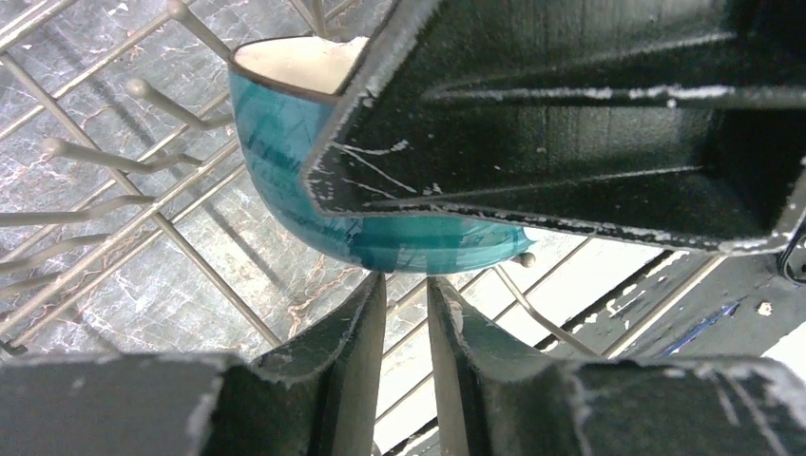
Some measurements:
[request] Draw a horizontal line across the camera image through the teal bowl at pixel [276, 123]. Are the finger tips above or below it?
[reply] The finger tips appear below the teal bowl at pixel [276, 123] in the camera image.
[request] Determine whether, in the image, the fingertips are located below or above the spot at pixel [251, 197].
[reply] In the image, the fingertips are below the spot at pixel [251, 197].
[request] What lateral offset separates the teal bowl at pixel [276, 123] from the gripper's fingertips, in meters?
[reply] My estimate is 0.029 m left.
